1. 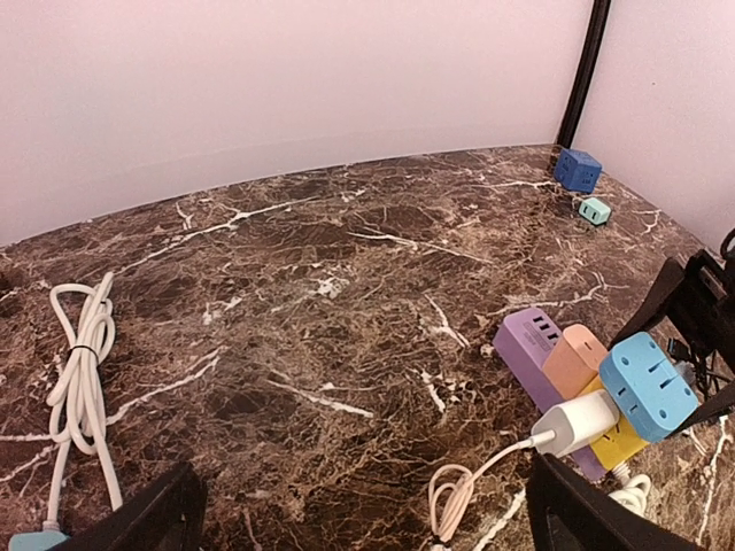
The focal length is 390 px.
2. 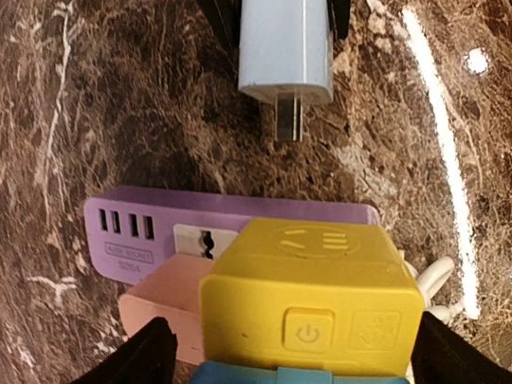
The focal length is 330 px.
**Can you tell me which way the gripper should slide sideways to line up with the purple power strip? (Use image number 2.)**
left

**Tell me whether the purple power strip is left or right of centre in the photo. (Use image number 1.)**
right

